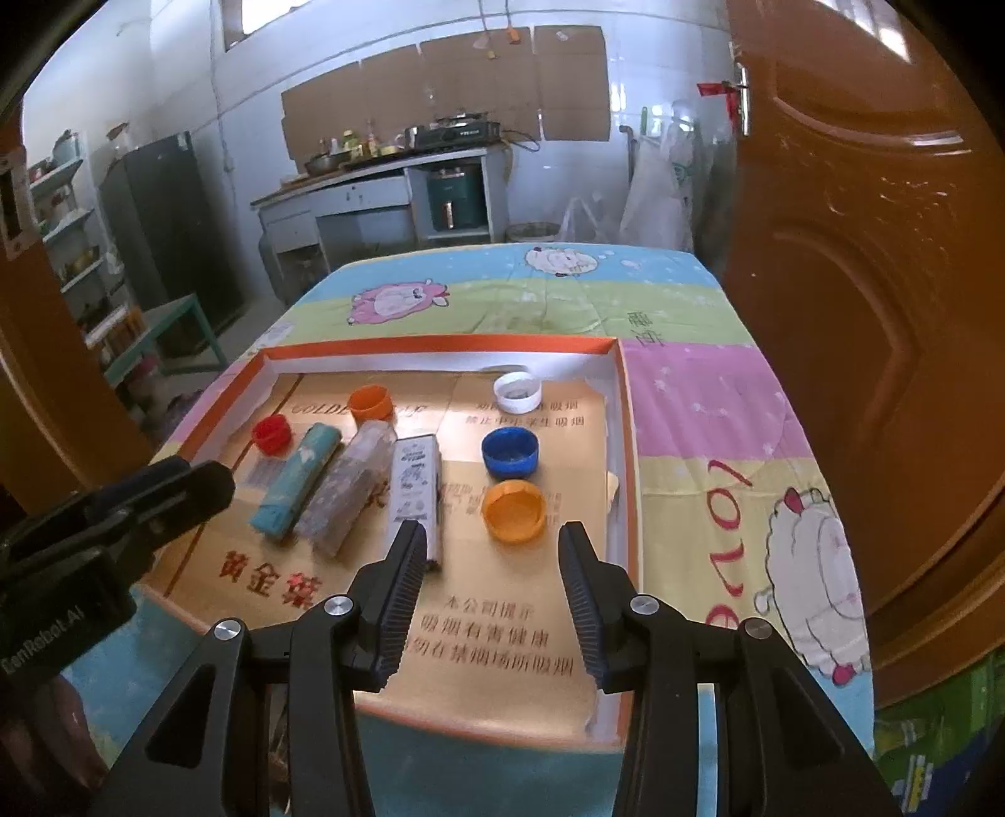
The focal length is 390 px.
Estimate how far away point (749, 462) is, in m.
0.198
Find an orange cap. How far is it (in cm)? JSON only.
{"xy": [514, 503], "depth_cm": 18.6}
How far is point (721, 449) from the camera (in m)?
0.209
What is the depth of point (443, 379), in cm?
27.8
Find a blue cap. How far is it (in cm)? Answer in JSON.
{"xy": [507, 452], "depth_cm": 20.6}
